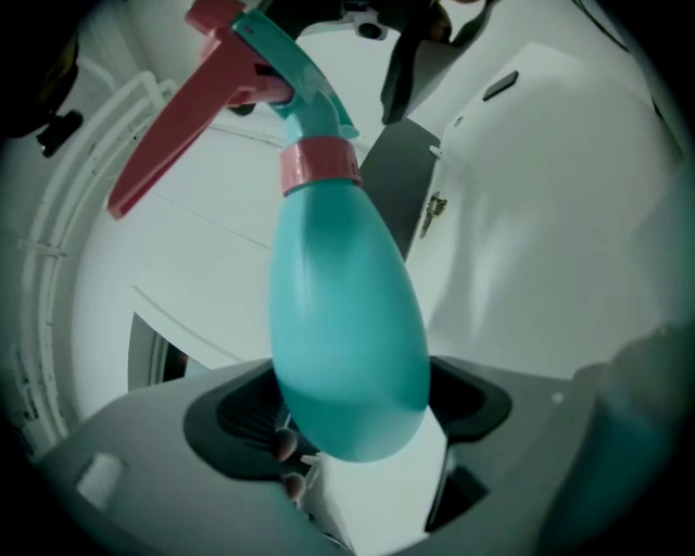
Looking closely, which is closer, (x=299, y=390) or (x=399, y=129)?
(x=299, y=390)

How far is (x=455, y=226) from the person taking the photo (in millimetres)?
312

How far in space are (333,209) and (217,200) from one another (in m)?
0.86

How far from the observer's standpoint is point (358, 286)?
0.05 metres

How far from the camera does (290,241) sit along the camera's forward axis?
0.05 metres

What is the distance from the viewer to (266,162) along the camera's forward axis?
2.143ft

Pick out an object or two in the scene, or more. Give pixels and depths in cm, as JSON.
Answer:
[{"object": "spray bottle", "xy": [346, 316], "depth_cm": 4.6}]

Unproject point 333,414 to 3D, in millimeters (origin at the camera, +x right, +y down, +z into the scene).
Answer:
(-5, 46, 46)

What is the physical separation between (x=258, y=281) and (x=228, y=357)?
33.1cm

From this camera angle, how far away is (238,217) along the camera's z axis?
1.974ft

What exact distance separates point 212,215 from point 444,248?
34.49 inches

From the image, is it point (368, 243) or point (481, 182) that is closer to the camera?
point (368, 243)

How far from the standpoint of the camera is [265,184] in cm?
64.3

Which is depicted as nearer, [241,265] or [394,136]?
[394,136]

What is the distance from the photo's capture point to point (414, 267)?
0.41 meters

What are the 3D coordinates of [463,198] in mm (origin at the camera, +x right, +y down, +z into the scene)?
(264, -184, 313)

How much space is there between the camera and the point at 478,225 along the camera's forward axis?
0.25 meters
